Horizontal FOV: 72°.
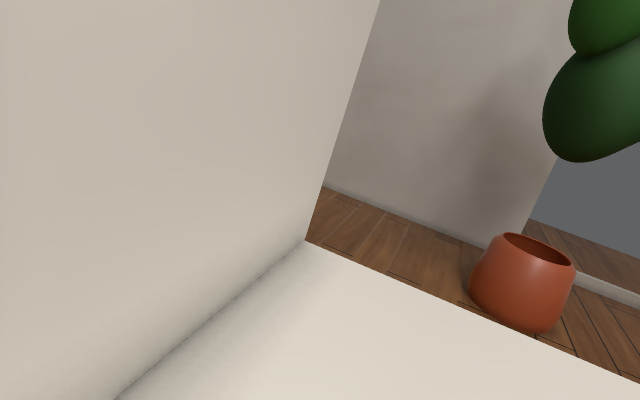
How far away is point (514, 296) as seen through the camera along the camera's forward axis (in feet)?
4.69

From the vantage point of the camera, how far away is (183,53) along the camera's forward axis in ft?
0.41

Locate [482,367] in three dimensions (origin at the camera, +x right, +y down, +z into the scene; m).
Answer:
(0.095, 0.098, 0.258)

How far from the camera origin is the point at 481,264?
1551mm

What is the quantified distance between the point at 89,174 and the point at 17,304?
3.4 centimetres

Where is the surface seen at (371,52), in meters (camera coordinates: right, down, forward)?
(0.246, -0.705, 2.109)

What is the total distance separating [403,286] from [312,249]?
0.242ft

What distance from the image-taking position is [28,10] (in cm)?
8.1

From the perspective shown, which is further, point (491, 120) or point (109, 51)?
point (491, 120)

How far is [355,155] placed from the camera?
7.349 feet

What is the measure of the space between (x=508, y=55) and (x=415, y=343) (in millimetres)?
1970

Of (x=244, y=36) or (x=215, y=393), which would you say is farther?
(x=215, y=393)

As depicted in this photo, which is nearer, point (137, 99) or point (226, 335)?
point (137, 99)

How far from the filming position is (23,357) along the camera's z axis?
11.2 cm

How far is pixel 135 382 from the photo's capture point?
17.5 cm

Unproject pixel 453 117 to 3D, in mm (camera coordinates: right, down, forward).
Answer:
(621, -384, 2054)

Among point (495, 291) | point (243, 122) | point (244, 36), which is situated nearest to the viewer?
point (244, 36)

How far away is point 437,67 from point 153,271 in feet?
6.78

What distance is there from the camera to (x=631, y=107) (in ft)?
3.94

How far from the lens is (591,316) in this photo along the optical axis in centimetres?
174.6

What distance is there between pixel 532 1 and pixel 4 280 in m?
2.18

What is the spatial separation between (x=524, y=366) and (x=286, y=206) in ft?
0.58

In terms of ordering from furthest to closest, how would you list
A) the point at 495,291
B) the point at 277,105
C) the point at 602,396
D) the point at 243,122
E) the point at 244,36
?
the point at 495,291 > the point at 602,396 > the point at 277,105 > the point at 243,122 > the point at 244,36
